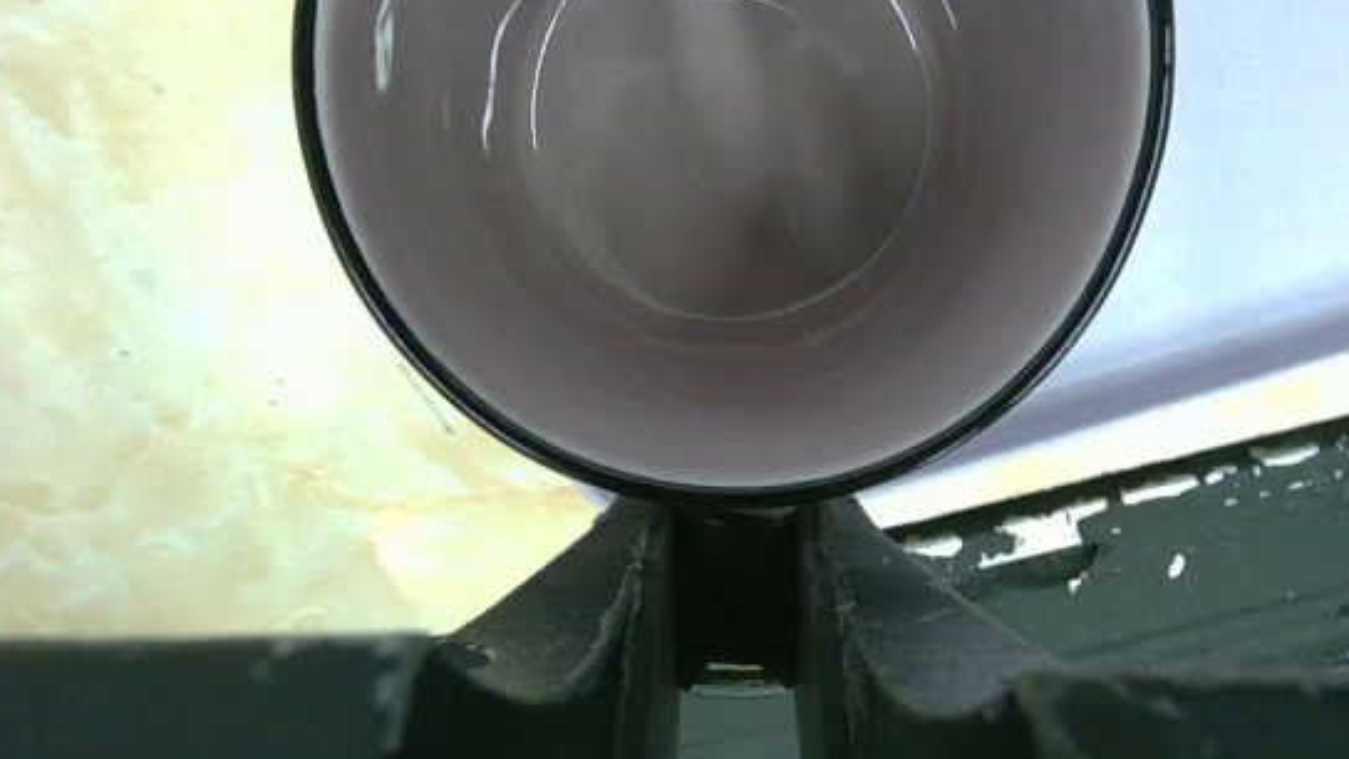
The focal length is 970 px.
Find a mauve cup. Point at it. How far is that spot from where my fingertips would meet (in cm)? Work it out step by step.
Where the fingertips would meet: pixel (742, 474), depth ≈ 14.9 cm
Mauve cup: pixel (732, 85), depth ≈ 14.7 cm
Ahead = object depth - fingertip depth = 14.7 - 14.9 = -0.2 cm
Right of the fingertips ≈ -0.2 cm
Down from the fingertips ≈ -5.9 cm
Total distance = √(ahead² + right² + down²) = √((-0.2)² + (-0.2)² + (-5.9)²) = 5.9 cm
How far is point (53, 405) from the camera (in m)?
0.22
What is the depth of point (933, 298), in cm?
13.3
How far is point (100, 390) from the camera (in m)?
0.22
